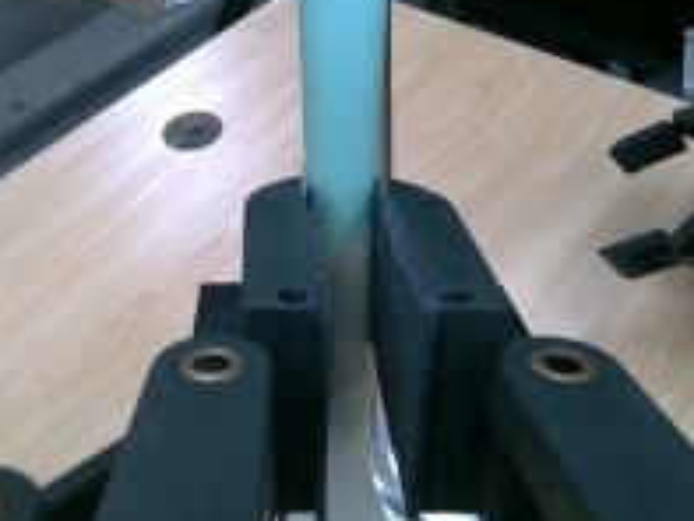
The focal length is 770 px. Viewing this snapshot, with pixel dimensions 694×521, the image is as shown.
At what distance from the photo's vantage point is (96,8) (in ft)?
6.652

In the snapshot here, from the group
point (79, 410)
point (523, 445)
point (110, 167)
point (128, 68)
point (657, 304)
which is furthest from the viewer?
point (128, 68)

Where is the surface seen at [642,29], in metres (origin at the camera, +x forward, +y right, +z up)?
(1.333, 0.501, 0.396)

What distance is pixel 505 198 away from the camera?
54.5 centimetres

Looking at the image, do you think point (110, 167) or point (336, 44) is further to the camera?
point (110, 167)

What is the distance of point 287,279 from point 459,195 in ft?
1.566

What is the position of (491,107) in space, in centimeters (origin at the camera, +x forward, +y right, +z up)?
(61.2, 11.2, 12.2)

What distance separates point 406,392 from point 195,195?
49.4cm

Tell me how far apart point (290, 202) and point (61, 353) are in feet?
1.367

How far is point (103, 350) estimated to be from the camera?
472 millimetres

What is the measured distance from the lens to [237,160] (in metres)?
0.585

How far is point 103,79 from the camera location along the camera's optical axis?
1803 mm

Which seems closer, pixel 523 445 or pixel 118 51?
pixel 523 445

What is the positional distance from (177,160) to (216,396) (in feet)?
1.782

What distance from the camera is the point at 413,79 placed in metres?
0.641

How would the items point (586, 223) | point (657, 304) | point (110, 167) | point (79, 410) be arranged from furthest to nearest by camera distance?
point (110, 167)
point (586, 223)
point (657, 304)
point (79, 410)

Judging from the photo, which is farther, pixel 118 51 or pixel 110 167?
pixel 118 51

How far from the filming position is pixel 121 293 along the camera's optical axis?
19.73 inches

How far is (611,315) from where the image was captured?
18.81 inches

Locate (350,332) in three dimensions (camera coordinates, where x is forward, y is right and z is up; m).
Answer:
(0.118, 0.000, -0.011)

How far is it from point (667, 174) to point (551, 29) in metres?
0.987

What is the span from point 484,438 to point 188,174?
1.712 ft

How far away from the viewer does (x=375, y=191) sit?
106 millimetres
